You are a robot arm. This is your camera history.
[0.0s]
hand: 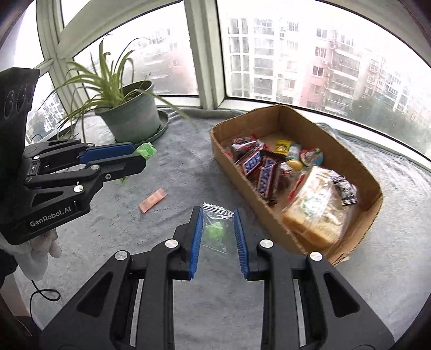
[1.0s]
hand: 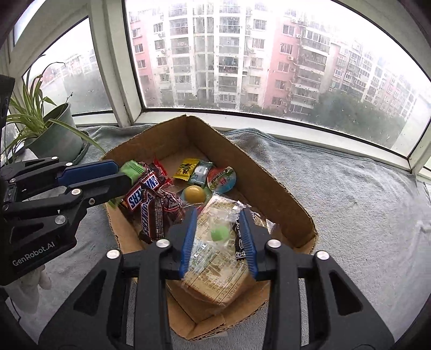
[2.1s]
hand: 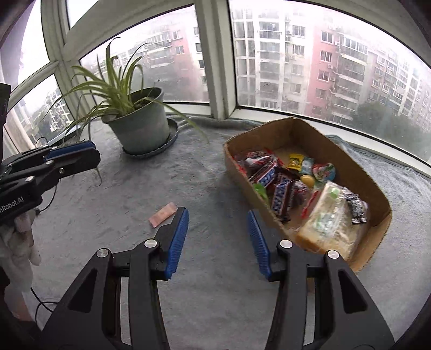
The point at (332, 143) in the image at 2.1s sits 9 inches from the camera.
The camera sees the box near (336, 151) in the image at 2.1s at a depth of 9 inches.
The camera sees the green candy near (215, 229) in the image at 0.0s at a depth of 5 inches.
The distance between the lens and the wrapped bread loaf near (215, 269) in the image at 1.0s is 5 inches.
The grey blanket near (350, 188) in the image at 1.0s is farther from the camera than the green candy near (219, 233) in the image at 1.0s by 3 inches.
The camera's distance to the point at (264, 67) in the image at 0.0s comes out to 13 inches.
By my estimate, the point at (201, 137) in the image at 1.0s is 10 inches from the camera.
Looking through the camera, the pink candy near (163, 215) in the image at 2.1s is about 10 inches away.
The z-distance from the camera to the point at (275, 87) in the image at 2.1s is 13 inches.
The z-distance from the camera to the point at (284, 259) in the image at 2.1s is 3 inches.
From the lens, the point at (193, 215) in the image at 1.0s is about 4 inches away.
